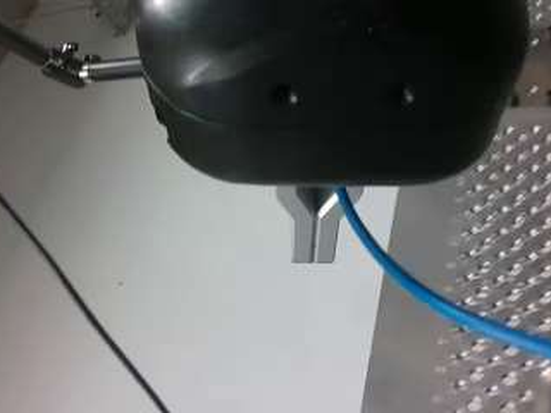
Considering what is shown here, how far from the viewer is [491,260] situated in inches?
15.11

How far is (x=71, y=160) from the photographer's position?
5.818ft

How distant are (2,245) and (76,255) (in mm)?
393

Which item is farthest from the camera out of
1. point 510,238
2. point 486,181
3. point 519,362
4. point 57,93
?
point 57,93

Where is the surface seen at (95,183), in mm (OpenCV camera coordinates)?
(-564, -73, 1649)

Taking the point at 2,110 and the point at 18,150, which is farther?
the point at 2,110

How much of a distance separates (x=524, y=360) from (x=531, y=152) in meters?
0.173

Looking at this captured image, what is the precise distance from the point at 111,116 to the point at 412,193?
158.5 centimetres

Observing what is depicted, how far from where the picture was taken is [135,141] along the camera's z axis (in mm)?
1696

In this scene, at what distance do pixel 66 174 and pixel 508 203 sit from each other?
1600 millimetres

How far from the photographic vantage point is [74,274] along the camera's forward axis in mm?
1382

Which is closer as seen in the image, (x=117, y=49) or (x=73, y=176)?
(x=73, y=176)

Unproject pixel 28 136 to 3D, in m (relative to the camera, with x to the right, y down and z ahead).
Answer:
(-0.913, -0.257, 1.952)

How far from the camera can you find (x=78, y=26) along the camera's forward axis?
7.676 feet

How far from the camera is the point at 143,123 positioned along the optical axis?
1742 mm

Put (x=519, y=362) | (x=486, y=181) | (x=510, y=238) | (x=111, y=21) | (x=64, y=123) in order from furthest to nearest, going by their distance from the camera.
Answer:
(x=111, y=21)
(x=64, y=123)
(x=486, y=181)
(x=510, y=238)
(x=519, y=362)

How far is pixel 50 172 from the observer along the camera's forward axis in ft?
5.848

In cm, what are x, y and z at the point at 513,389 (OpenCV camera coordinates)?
(15.2, 11.7, 33.1)

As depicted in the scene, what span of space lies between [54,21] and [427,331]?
254.5cm

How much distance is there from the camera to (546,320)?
0.347 meters

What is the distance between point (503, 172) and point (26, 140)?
1.895 m

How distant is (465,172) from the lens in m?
0.433

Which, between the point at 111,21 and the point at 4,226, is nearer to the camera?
the point at 4,226
